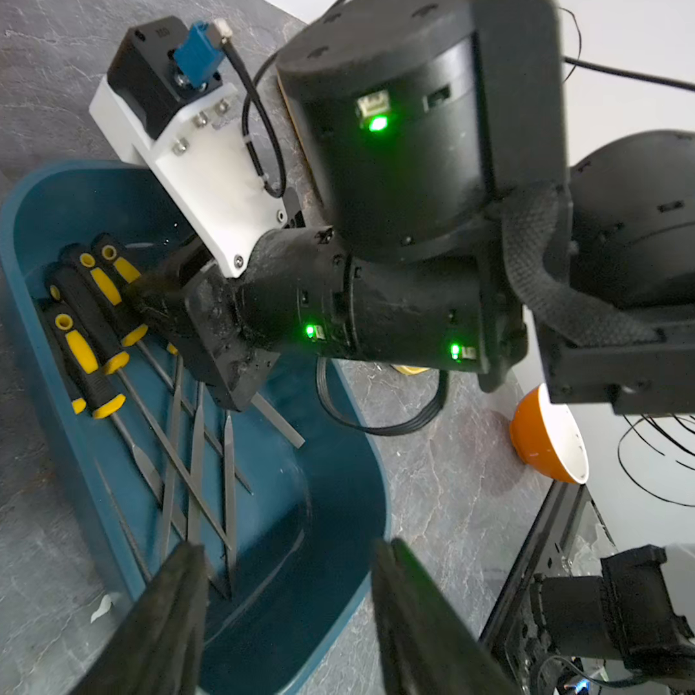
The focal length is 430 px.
Project the fingertip-to-dark teal storage box near 317,524 vector onto the approach axis: how long is it?
Answer:
In the gripper's forward direction, the gap from the tips to the dark teal storage box near 317,524 measures 13.6 centimeters.
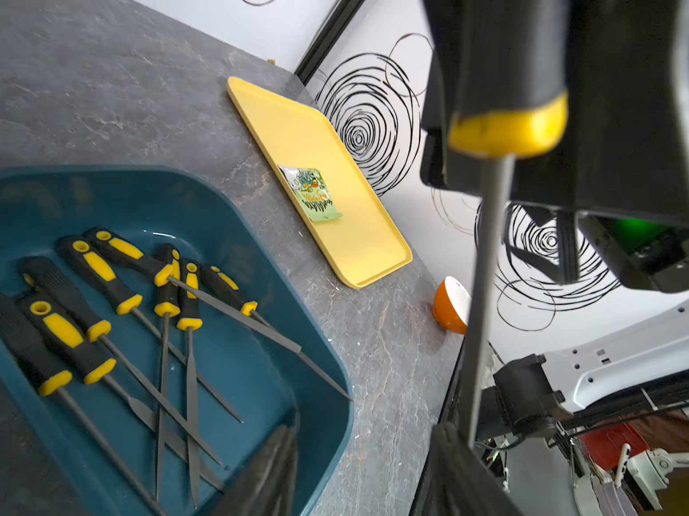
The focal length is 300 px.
Project the fingertip-to-teal storage box near 9,207 vector onto the approach axis: how long is it?
Answer:
In the gripper's forward direction, the gap from the tips to the teal storage box near 9,207 measures 11.1 centimeters.
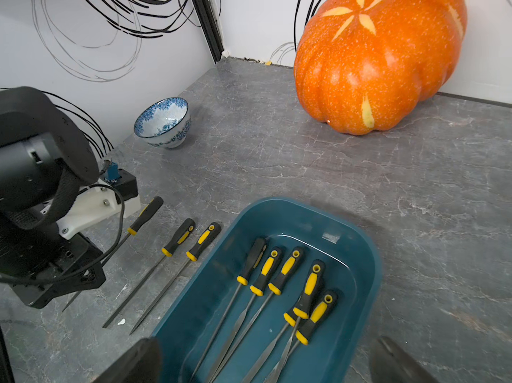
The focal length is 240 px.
Project the fingertip-to-teal storage box near 363,266 vector onto the approach axis: how long is it?
Answer:
In the gripper's forward direction, the gap from the tips to the teal storage box near 363,266 measures 14.4 centimeters.
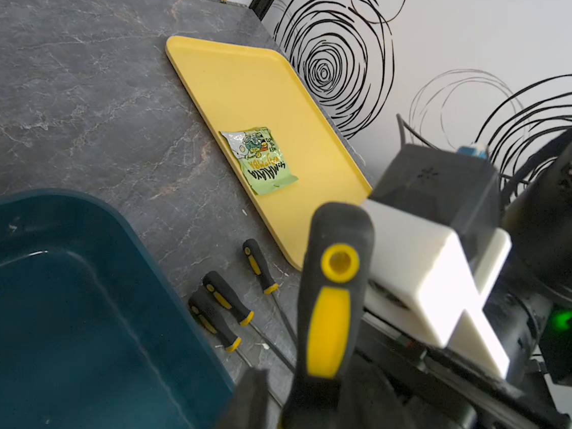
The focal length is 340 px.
Project the fingertip-to-green packet vector onto the approach axis: how long is it?
Answer:
In the gripper's forward direction, the gap from the tips to the green packet measures 39.4 centimeters.
